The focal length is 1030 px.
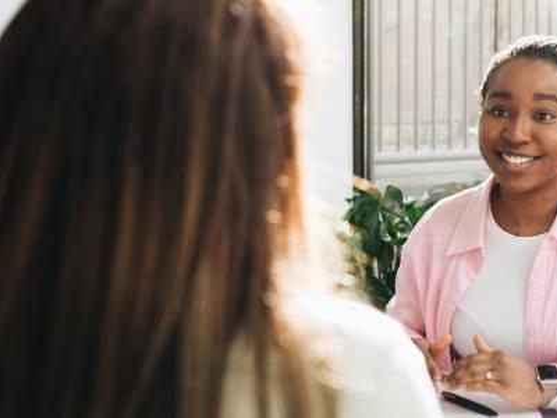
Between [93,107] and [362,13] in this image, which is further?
[362,13]

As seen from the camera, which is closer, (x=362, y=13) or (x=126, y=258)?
(x=126, y=258)

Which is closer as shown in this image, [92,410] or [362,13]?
[92,410]

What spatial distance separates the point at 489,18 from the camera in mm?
3221

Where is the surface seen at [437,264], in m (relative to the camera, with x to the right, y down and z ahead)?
(0.28, 0.10, 1.76)

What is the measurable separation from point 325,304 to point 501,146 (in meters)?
1.16

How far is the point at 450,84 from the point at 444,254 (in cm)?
172

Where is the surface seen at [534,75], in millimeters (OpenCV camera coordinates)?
(436, -227, 1728)

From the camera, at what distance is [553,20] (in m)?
3.01

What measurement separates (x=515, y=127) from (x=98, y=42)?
4.03 ft

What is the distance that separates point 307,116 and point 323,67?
4 cm

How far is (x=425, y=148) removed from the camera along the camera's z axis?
3.43 metres

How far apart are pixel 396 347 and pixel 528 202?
115 cm

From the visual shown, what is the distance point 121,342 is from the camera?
23.6 inches

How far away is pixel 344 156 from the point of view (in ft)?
11.6

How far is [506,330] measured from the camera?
1657 mm

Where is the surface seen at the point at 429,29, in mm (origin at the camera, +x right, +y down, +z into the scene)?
(503, -597, 3396)

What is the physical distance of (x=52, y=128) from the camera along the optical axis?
0.62 metres

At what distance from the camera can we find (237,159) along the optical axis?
0.61 metres

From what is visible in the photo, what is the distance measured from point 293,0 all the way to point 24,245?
22 cm

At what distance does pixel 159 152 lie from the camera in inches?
23.8
